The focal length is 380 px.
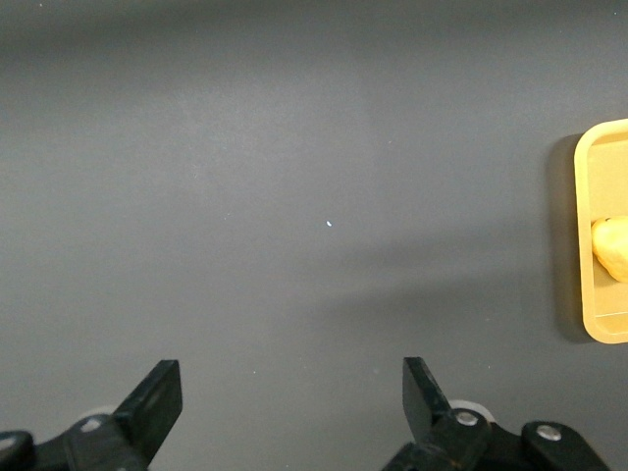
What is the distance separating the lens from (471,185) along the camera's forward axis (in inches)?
18.11

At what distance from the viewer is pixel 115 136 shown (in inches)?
17.99

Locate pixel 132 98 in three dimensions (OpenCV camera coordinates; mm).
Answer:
(-219, -168, 450)

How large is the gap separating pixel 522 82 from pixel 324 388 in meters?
0.449

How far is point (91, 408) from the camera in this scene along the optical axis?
20.21 inches

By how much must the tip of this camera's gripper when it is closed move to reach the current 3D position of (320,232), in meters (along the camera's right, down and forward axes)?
(0.014, -0.072, 0.307)

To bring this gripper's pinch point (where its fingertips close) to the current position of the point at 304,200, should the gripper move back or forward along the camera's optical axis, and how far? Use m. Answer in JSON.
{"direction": "forward", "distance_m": 0.301}

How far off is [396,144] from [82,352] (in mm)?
487

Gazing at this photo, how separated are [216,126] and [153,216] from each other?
13.6cm

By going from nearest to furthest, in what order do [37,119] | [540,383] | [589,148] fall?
[589,148], [37,119], [540,383]

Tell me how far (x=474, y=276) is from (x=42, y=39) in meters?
0.590

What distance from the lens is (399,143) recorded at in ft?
1.488

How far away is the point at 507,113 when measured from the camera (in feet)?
1.464

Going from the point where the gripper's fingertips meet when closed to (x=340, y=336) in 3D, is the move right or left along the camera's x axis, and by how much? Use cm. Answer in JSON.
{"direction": "right", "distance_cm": 4.0}

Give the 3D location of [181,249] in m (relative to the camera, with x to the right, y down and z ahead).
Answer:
(-0.171, 0.013, 0.477)

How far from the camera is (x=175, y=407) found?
14.6 cm

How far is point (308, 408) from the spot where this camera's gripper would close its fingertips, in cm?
38.1

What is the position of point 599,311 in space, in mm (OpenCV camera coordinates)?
(357, 91, 477)

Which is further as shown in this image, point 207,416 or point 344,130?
point 207,416

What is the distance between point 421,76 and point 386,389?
1.295ft

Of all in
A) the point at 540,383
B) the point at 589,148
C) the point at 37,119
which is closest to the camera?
the point at 589,148

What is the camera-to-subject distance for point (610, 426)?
507 mm

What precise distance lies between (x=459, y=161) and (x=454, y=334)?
0.718 ft

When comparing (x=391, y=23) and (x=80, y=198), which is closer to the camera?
(x=391, y=23)

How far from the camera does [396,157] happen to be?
45.6 cm

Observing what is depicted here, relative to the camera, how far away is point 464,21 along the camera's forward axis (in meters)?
0.431
